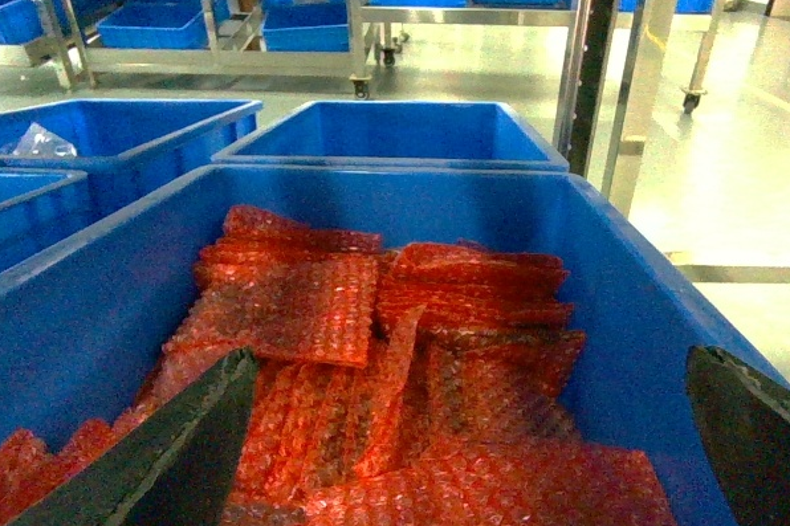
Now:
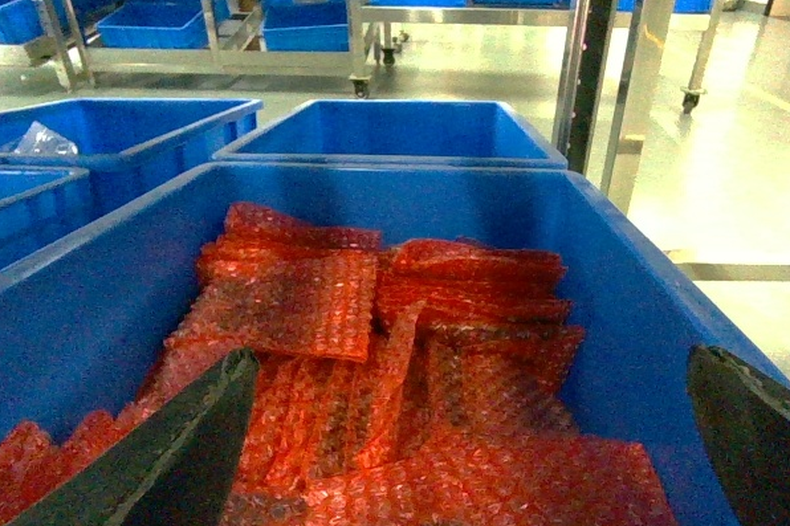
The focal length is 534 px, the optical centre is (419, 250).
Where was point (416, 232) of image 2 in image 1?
[417, 235]
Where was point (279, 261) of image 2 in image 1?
[278, 265]
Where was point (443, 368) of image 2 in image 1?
[443, 374]
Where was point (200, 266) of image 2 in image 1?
[199, 270]
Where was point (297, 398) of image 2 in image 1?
[296, 404]
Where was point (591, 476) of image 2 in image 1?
[593, 485]
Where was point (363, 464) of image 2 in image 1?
[363, 473]
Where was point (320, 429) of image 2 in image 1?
[319, 437]
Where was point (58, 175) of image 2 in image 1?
[57, 178]
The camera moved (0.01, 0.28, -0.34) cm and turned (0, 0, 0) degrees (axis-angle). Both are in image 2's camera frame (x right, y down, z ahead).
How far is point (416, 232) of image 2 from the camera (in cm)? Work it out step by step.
In image 1: (417, 235)
Lens distortion: small
With the camera's turn undone = (417, 235) rotated by (0, 0, 0) degrees = (417, 235)
Shift in y = 235 - 232 = 3 px, too small to triangulate
Depth ≈ 50.9 cm
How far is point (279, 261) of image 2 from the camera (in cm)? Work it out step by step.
In image 1: (278, 265)
Lens distortion: small
With the camera's turn undone = (278, 265) rotated by (0, 0, 0) degrees = (278, 265)
Shift in y = 265 - 261 = 4 px, too small to triangulate
Depth ≈ 43.3 cm
